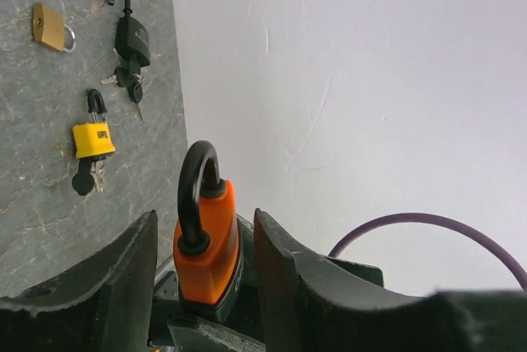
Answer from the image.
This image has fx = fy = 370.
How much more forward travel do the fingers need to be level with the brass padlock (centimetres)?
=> 25.1 centimetres.
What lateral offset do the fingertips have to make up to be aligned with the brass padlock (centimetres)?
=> Left: 15.2 centimetres.
